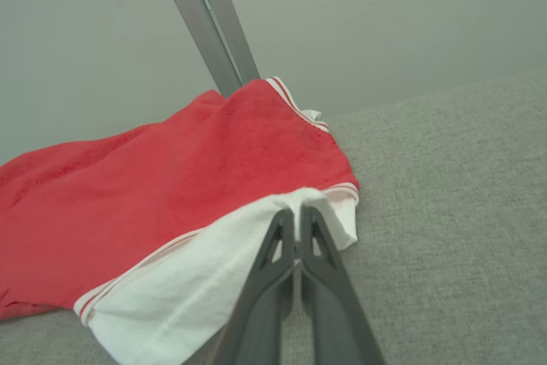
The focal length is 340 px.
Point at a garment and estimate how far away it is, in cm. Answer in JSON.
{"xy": [141, 200], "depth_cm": 24.6}
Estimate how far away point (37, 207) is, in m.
0.269
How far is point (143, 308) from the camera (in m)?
0.144
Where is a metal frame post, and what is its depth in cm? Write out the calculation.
Pixel: (203, 16)
Opposite edges: (185, 23), (231, 0)
Size in the image = √((231 − 185)² + (23 − 0)²) = 51 px
Actual size ≈ 7.6 cm
Depth = focal length × actual size ÷ size in the image = 340 × 7.6 ÷ 51 = 50.7 cm
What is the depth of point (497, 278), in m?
0.141
